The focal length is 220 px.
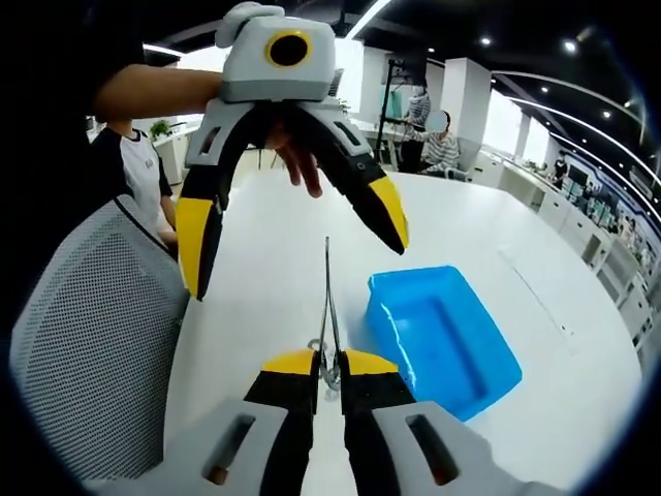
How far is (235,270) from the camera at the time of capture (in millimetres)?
288

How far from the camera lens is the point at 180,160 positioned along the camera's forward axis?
246.1 cm

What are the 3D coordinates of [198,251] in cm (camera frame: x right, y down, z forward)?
(-6.2, -0.1, 8.9)

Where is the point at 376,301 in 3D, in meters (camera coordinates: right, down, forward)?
(0.043, 0.047, 0.205)

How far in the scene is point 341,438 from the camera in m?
0.135

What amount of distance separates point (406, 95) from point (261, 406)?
201.2cm

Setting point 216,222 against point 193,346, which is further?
point 193,346

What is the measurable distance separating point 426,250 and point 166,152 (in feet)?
11.302

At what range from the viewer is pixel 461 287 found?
0.227 m

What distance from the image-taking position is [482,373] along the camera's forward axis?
0.553 ft

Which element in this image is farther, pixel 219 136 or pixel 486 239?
pixel 486 239

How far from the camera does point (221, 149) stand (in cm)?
10.1

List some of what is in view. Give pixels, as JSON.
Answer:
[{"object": "tweezers", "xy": [328, 301]}]

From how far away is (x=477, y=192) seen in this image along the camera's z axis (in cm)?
68.9

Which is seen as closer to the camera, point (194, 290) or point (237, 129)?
point (194, 290)

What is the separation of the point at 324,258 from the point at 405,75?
186.9cm

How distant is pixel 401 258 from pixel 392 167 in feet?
6.998

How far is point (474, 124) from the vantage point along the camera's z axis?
2977 millimetres
